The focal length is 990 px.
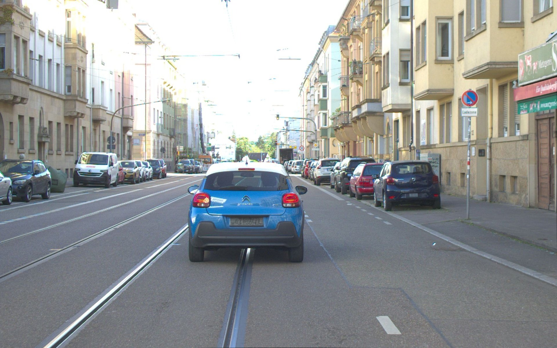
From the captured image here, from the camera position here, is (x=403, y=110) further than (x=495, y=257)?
Yes

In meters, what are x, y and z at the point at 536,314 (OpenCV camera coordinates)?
(2.71, 1.49, 10.38)

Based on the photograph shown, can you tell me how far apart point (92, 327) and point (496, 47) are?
2141 cm

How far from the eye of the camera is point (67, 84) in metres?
61.7

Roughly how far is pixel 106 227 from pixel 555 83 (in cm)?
1078

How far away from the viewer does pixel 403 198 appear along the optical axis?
2956 centimetres

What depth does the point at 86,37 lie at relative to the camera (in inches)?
2471

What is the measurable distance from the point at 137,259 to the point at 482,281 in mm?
5427

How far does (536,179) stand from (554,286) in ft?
51.0

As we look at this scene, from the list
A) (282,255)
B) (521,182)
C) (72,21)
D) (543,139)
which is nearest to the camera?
(282,255)

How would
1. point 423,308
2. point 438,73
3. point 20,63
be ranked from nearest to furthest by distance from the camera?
point 423,308 < point 438,73 < point 20,63

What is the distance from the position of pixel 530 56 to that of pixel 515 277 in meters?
15.5

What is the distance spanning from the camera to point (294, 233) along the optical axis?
13663 mm

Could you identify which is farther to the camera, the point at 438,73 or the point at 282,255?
the point at 438,73

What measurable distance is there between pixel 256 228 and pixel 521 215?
14.5 meters

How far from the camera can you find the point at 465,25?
38487mm

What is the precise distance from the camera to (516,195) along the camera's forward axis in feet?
99.1

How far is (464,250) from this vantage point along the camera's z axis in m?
18.7

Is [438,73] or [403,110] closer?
[438,73]

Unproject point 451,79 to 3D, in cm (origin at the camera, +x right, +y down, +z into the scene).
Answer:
(685, -352, 3892)

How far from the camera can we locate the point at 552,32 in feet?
87.0

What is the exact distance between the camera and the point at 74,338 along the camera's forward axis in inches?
342

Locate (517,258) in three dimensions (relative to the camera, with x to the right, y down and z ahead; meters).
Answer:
(4.02, 1.45, 16.57)
